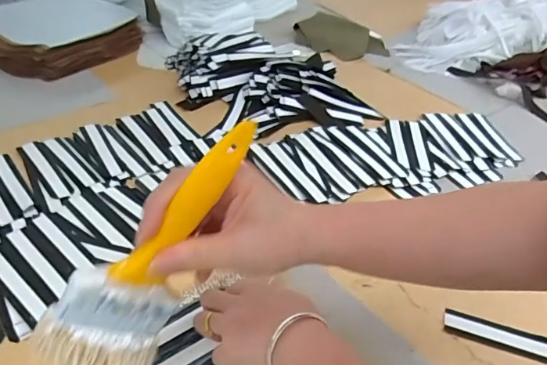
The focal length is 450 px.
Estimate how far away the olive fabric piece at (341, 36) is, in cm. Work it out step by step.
Endpoints: (296, 23), (389, 54)
True span ≈ 21.9 cm
Span in the image = √((389 - 296)² + (54 - 23)²) = 98 px
Distance = focal length · true span / span in the image = 450 · 21.9 / 98 = 100.6 cm
